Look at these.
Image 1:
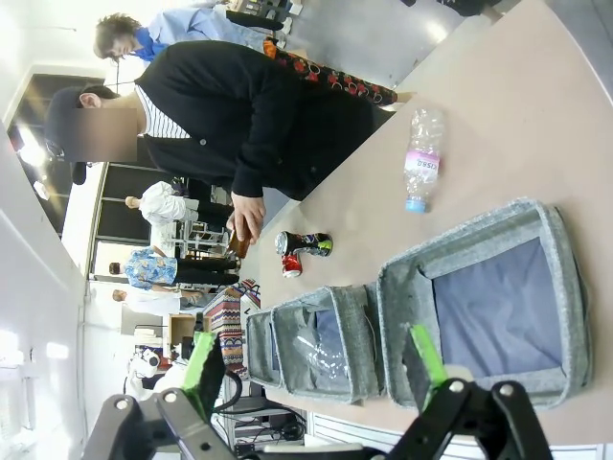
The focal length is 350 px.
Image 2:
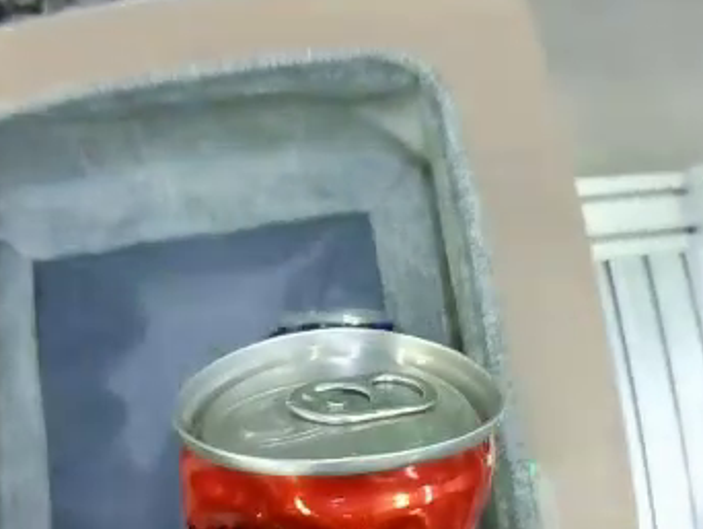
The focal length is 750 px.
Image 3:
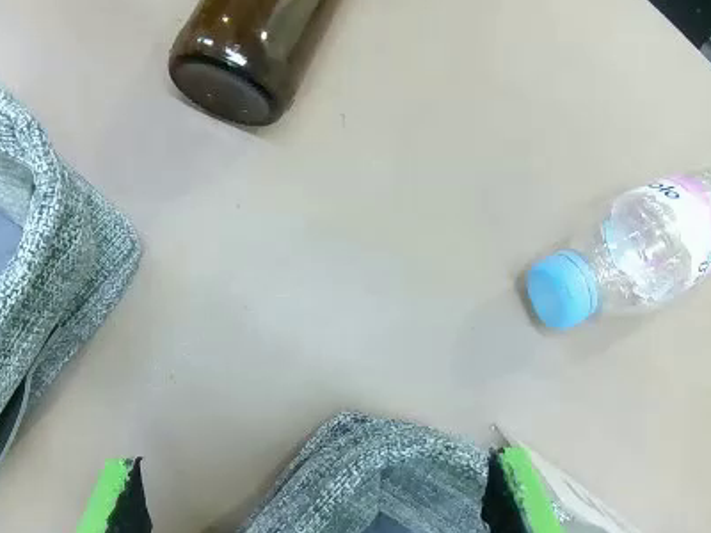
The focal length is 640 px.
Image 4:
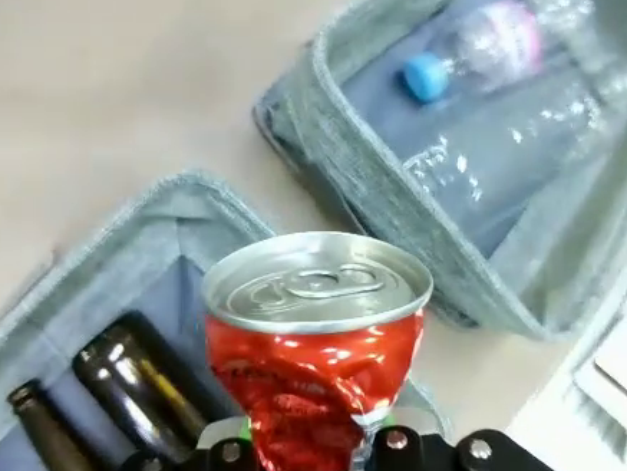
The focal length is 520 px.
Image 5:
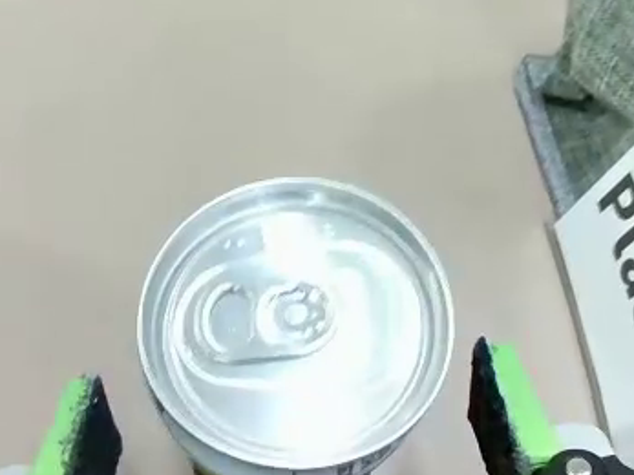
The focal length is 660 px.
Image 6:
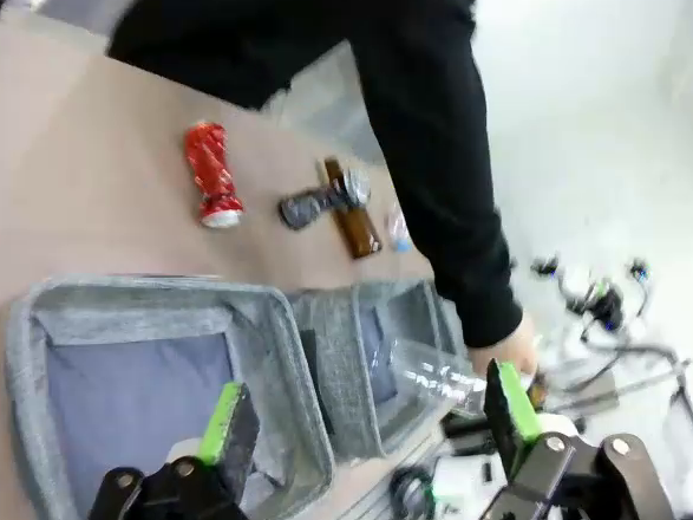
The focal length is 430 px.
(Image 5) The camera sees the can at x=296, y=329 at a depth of 10.9 cm.
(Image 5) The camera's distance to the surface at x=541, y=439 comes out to 11.0 cm.
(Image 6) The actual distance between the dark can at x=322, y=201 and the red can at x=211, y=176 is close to 17.2 cm.
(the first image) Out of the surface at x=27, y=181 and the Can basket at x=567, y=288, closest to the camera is the Can basket at x=567, y=288.
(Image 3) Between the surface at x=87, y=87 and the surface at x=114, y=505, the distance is 21.0 cm.
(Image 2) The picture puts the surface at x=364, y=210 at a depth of 34.8 cm.
